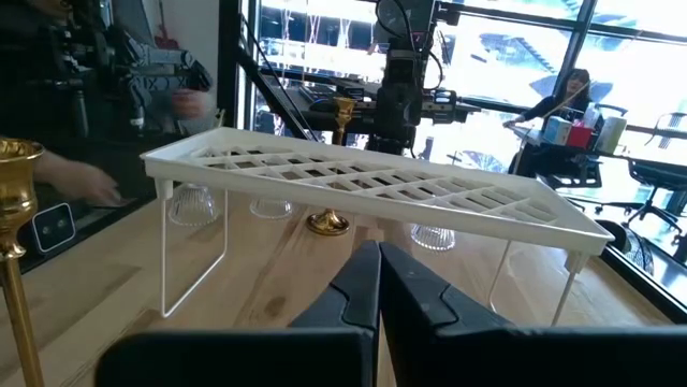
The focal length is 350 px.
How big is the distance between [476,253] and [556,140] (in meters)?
2.175

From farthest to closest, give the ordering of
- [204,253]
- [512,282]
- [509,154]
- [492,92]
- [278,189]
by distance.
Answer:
1. [492,92]
2. [509,154]
3. [512,282]
4. [204,253]
5. [278,189]

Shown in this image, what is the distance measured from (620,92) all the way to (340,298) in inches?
152.13

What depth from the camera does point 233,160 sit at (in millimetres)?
316

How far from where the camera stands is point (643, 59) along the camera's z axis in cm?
286.1

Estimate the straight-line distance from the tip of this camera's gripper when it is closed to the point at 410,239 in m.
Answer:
0.428

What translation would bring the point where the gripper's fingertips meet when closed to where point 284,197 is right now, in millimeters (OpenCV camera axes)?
(-59, -15, 149)

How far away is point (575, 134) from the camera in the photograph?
2.259m

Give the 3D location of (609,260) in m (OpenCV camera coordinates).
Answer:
(0.420, 0.109, 0.557)

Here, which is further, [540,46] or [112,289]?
[540,46]

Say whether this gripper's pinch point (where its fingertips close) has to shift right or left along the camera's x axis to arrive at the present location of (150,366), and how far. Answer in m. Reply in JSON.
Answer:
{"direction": "left", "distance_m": 0.031}

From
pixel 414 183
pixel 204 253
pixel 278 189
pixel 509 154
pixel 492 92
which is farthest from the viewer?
pixel 492 92

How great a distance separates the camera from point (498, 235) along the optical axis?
0.808 ft

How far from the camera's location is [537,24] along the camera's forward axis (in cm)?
308.7

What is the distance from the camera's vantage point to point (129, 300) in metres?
0.320

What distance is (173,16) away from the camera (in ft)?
2.009

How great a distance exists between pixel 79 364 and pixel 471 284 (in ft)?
1.317

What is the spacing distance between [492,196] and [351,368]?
1.005 ft

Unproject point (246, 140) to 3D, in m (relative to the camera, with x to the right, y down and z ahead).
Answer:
(-0.109, -0.056, 0.365)

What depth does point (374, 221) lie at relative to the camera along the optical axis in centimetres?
56.3

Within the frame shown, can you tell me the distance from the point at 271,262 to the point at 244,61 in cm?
46.9

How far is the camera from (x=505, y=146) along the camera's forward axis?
2.962 meters

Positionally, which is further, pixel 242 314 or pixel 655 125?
pixel 655 125

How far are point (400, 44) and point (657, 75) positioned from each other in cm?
346.3

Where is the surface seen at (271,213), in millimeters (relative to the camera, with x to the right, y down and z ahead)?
(-122, 31, 533)

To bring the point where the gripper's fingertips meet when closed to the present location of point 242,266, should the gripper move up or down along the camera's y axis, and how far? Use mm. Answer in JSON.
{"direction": "down", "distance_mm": 65}
